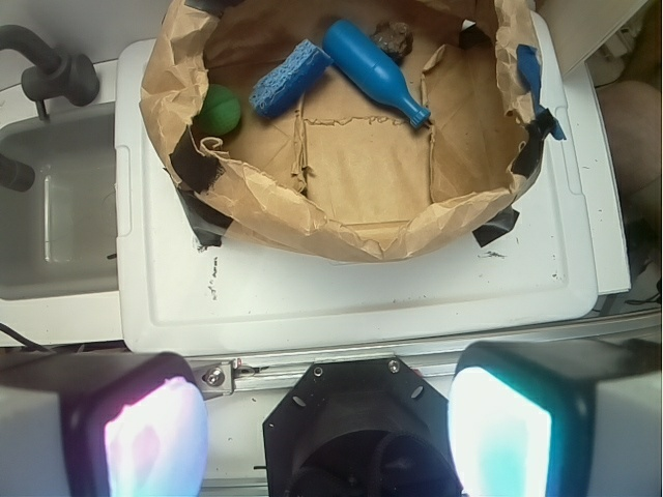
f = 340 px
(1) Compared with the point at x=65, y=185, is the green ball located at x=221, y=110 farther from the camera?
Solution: Nope
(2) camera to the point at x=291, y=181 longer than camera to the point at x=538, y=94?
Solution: Yep
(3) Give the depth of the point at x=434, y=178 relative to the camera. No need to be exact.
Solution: Roughly 27cm from the viewpoint.
